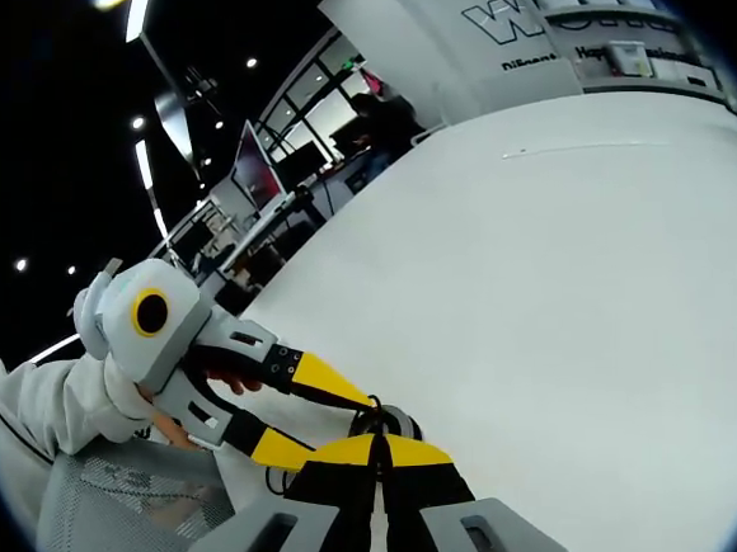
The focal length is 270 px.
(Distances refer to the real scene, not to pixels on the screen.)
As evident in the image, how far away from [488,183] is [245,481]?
446 mm

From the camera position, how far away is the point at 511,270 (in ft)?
0.616

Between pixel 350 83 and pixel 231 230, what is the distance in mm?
2617

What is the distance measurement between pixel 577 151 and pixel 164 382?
0.512 m

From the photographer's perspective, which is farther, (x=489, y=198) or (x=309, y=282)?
(x=309, y=282)

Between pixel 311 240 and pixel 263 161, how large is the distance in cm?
24.4

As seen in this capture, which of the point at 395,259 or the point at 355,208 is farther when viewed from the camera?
the point at 355,208

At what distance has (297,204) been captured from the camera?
70.1cm

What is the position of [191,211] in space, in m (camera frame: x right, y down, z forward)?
(-3.179, -1.237, 3.983)

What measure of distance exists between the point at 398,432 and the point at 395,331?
97 mm

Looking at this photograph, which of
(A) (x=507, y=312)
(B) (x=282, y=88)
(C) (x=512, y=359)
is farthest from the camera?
(B) (x=282, y=88)

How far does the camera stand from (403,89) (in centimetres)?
187.8

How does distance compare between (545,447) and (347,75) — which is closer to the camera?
(545,447)

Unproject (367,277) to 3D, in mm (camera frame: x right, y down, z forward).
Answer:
(-1, 2, 317)

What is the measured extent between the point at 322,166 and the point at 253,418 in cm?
276.0

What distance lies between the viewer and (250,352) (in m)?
0.150

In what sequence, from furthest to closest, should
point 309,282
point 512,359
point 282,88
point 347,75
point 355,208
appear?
point 282,88, point 347,75, point 355,208, point 309,282, point 512,359

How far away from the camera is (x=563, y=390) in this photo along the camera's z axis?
0.100 m

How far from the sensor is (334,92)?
2.845 meters

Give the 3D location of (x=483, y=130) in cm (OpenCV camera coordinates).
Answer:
(30.9, -41.4, 61.8)

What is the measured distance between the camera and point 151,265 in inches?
4.68

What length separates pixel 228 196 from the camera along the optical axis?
13.986ft

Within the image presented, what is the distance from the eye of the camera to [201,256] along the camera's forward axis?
3057 millimetres
